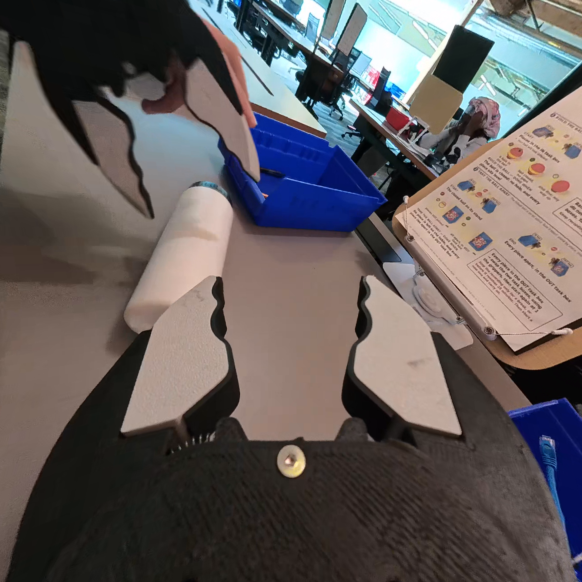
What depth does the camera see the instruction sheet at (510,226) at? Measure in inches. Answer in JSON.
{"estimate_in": 15.2}
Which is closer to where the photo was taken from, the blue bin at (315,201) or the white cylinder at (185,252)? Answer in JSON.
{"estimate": "white cylinder"}
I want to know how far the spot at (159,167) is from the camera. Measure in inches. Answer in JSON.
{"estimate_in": 15.6}
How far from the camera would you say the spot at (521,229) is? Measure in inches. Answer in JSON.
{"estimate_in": 14.9}
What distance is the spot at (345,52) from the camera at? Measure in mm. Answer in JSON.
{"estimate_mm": 2503}
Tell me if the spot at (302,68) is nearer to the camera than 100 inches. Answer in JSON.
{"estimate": false}
